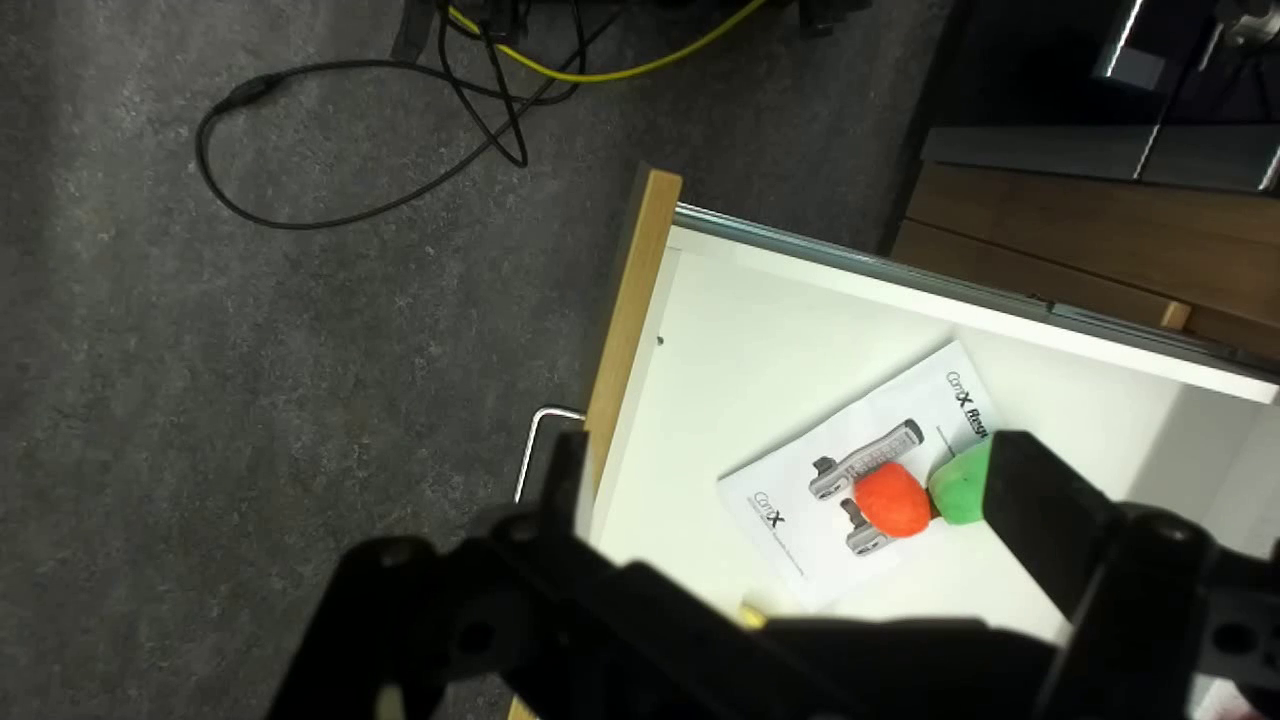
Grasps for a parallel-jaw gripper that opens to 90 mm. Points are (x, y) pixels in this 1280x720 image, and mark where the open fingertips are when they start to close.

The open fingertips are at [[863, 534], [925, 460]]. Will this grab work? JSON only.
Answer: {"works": true}

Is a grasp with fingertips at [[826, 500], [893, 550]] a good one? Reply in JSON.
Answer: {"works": false, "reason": "slips"}

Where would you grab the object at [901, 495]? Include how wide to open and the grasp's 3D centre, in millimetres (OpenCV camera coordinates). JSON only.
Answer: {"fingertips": [[851, 520], [927, 470]], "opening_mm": 67, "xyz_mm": [186, 102, 554]}

